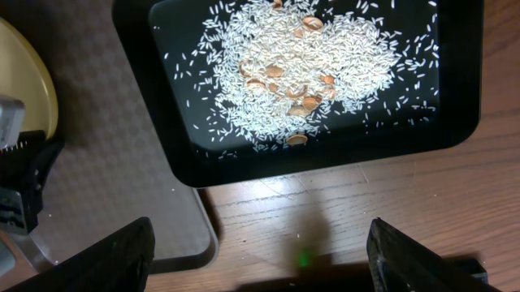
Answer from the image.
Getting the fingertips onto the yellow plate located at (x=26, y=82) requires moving 254 mm left, 15 mm up and 215 mm forward.
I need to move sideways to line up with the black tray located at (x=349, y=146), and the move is 90 mm right.
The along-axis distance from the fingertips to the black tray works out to 165 mm.
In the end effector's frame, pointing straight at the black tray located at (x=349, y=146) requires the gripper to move down.
